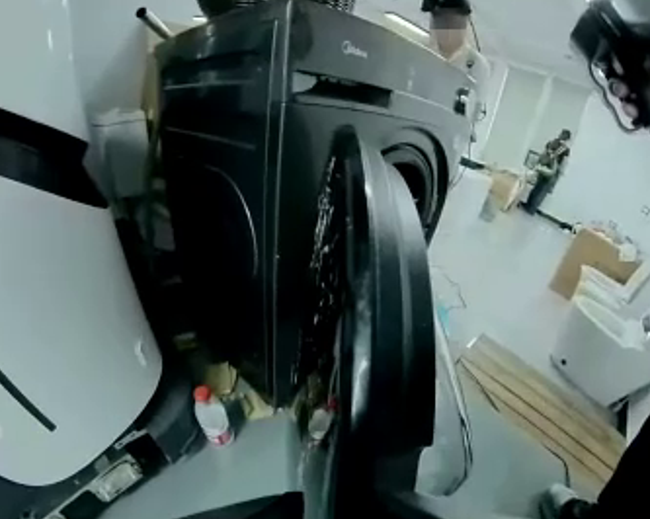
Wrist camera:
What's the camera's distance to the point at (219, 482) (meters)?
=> Estimated at 0.522m.
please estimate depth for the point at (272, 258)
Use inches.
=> Depth: 18.9in.
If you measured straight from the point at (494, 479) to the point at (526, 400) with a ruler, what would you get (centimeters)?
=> 56.4cm or so.
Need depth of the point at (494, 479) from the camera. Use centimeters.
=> Roughly 57.7cm from the viewpoint.
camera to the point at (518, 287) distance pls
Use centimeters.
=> Its depth is about 221.0cm.
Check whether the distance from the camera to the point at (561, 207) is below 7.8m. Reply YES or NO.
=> YES
